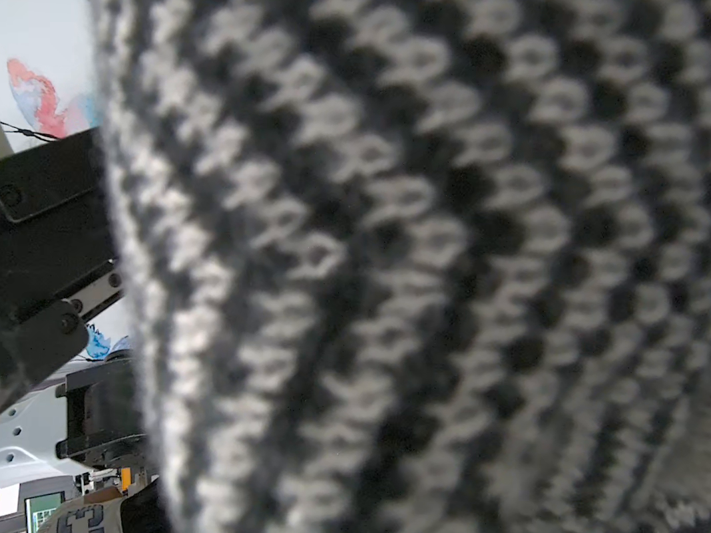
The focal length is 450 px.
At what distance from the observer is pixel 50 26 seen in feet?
1.56

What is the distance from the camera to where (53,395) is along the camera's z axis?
348 millimetres

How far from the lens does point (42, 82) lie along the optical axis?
501 mm

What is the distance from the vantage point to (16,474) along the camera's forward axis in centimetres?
33.6

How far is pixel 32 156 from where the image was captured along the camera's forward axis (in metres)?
0.14

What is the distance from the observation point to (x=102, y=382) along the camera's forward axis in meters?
0.36

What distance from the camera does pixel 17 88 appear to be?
494mm

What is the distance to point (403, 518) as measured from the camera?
5.4 cm
